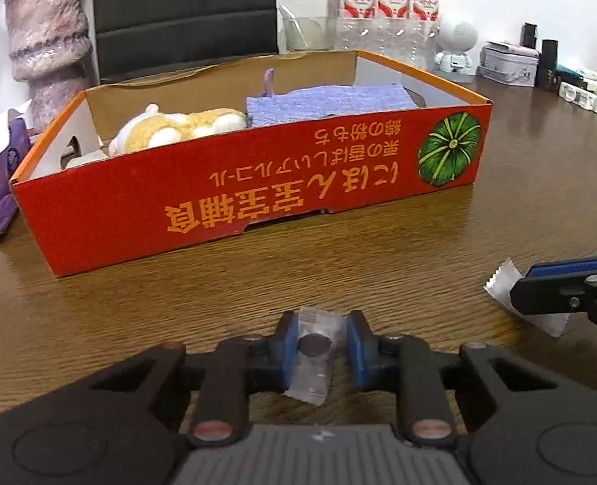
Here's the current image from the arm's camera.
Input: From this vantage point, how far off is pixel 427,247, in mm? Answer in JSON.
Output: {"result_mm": 223}
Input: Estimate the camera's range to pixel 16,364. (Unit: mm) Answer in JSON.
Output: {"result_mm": 156}
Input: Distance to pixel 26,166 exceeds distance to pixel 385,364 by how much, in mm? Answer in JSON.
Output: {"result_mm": 84}
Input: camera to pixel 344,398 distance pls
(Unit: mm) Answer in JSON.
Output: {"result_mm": 146}
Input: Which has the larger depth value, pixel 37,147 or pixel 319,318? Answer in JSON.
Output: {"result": "pixel 37,147"}
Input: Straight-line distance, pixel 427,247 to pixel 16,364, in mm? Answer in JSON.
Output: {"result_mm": 253}
